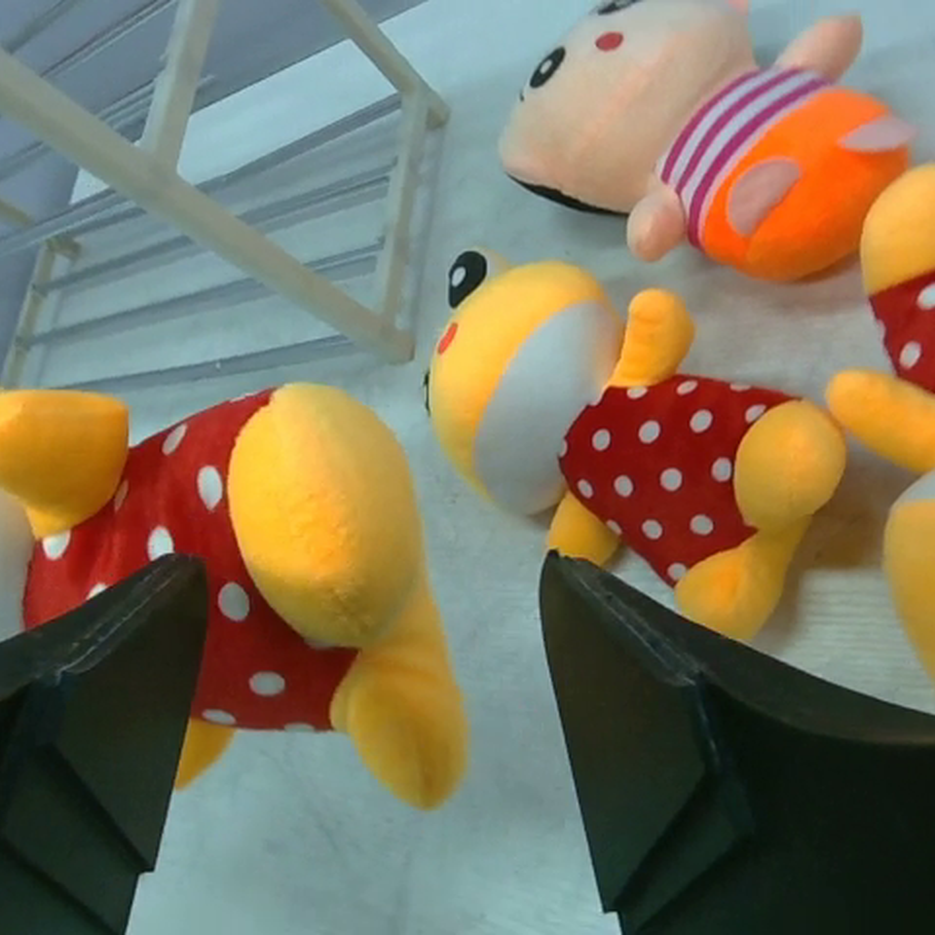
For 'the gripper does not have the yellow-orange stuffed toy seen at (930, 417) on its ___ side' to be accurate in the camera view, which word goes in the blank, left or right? Left
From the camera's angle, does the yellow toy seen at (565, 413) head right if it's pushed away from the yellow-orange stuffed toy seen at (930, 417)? No
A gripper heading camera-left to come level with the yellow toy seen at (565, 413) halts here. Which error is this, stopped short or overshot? Overshot
